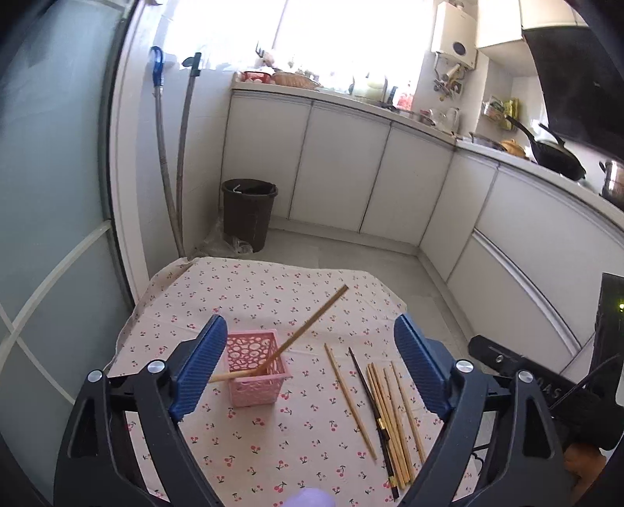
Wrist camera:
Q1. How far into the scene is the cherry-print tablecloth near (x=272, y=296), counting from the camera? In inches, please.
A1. 20.2 in.

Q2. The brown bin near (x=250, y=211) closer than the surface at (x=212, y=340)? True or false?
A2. False.

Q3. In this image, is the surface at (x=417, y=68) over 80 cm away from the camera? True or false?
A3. True.

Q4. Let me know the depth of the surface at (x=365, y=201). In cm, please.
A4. 126.0 cm.

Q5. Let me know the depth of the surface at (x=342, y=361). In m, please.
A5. 0.410 m.

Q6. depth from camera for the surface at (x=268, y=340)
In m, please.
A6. 0.323 m.

